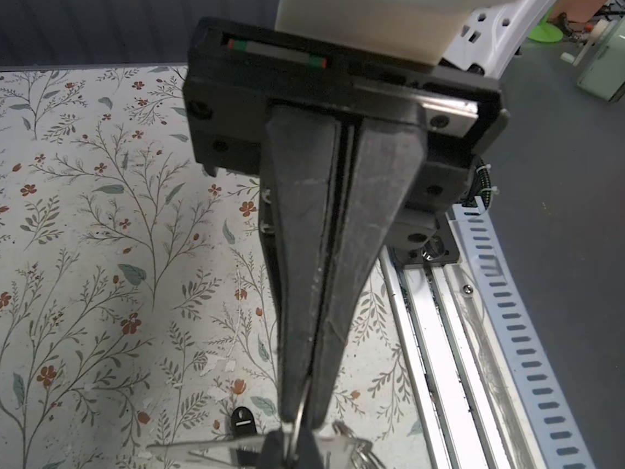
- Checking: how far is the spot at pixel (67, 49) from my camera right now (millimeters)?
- The spot at pixel (67, 49) sits about 563 millimeters away.
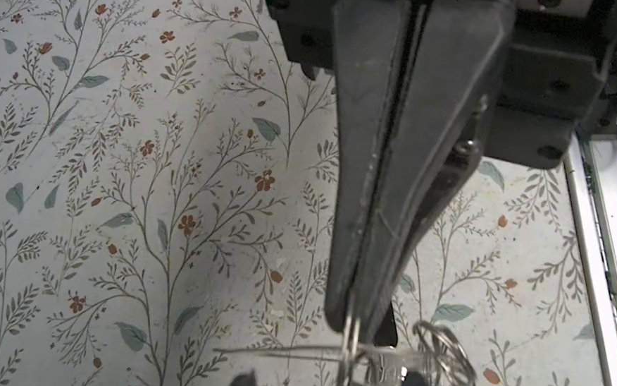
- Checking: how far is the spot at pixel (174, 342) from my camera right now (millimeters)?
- The spot at pixel (174, 342) sits about 391 millimeters away.
